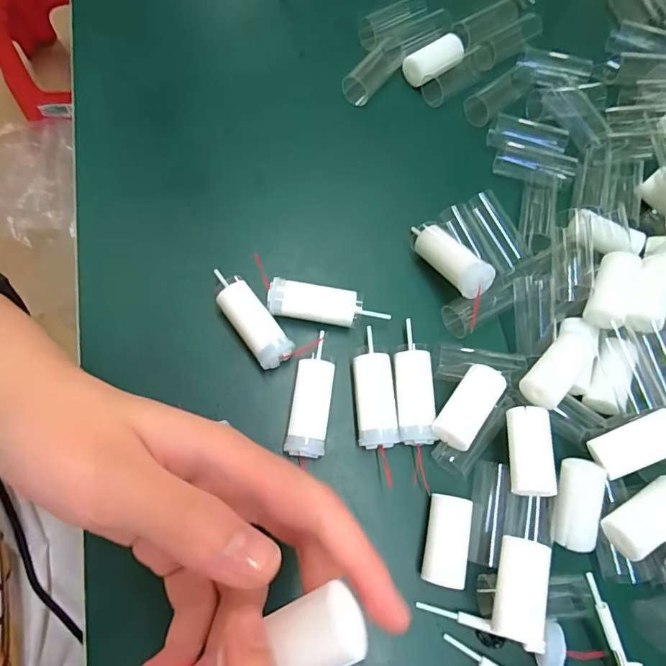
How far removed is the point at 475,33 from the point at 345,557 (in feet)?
1.214

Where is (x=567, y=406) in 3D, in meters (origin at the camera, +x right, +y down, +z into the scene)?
(0.131, 0.041, 0.260)

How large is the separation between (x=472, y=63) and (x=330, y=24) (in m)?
0.122

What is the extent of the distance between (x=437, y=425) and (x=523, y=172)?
19.2 cm

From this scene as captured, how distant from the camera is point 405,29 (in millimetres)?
337

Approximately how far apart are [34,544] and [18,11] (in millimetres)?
1318

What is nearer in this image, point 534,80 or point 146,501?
point 146,501

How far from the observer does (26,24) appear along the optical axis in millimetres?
1146

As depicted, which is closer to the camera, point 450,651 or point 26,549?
point 450,651

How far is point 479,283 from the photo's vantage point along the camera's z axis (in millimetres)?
252

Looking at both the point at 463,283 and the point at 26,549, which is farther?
the point at 26,549

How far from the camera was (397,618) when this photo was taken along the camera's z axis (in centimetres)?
14.4

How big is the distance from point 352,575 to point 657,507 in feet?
0.540

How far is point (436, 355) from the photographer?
25.6cm

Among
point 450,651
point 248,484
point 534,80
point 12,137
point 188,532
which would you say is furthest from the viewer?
point 12,137

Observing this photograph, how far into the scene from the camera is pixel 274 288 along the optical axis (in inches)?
10.16

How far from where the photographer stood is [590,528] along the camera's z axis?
0.749ft

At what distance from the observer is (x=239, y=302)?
0.253m

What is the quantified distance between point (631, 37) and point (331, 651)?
453mm

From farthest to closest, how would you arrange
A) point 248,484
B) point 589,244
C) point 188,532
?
point 589,244 > point 248,484 > point 188,532

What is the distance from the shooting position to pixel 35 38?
3.876 feet

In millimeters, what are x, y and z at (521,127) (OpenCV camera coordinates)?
(129, -140, 317)

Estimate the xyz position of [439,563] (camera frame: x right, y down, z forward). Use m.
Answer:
(0.051, 0.110, 0.222)
